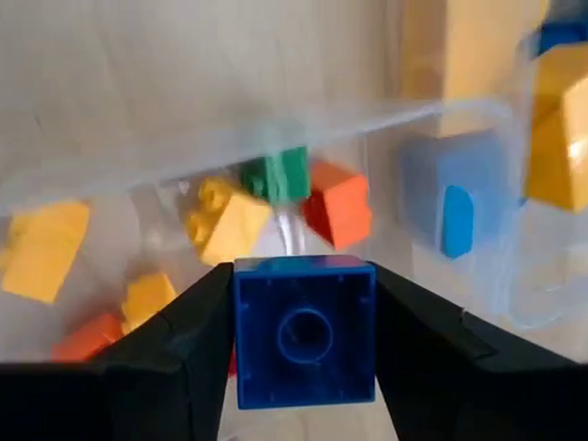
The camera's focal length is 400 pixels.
If the image is read out row by row starting from the top, is the orange square brick at column 337, row 212 reached after the small square blue block at column 301, row 294? Answer in JSON.
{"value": "no"}
If someone viewed this photo upside down, would the orange square brick at column 337, row 212 look lower than the small square blue block at column 301, row 294 to them? Answer in JSON.
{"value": "yes"}
In 'the small square blue block at column 301, row 294 is ___ the camera than the orange square brick at column 337, row 212', which phrase, closer to or farther from, would make the sentence wrong? Answer in JSON.
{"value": "farther from"}
